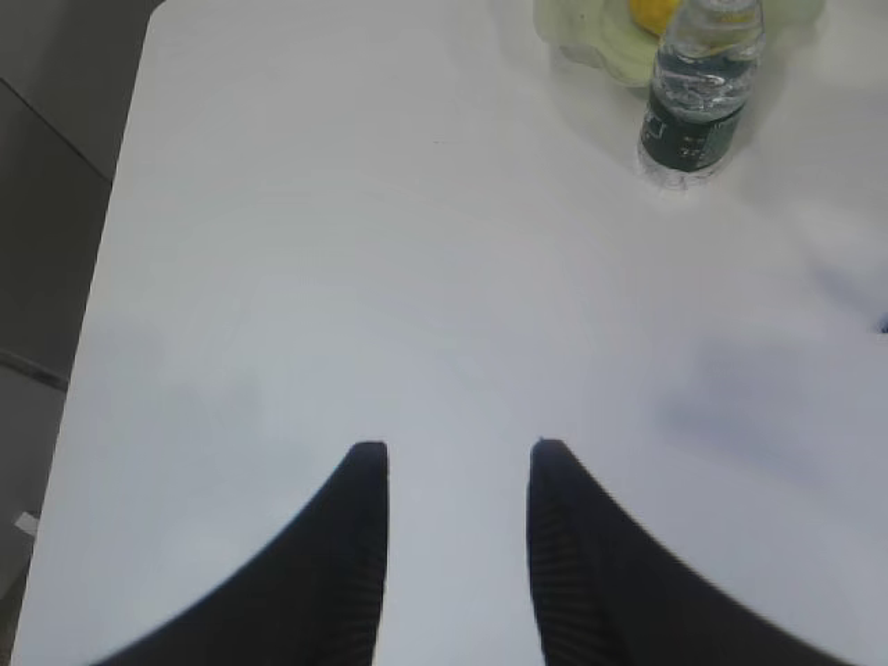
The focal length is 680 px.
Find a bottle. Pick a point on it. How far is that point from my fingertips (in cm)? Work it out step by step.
Where the fingertips would meet: pixel (458, 489), depth ≈ 12.0 cm
Bottle: pixel (711, 49), depth ≈ 38.7 cm
Ahead = object depth - fingertip depth = 38.7 - 12.0 = 26.7 cm
Right of the fingertips ≈ 14.7 cm
Down from the fingertips ≈ -17.8 cm
Distance = sqrt(ahead^2 + right^2 + down^2) = sqrt(26.7^2 + 14.7^2 + (-17.8)^2) = 35.3 cm
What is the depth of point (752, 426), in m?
0.420
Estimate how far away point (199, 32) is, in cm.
62.5
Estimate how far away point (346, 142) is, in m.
0.551
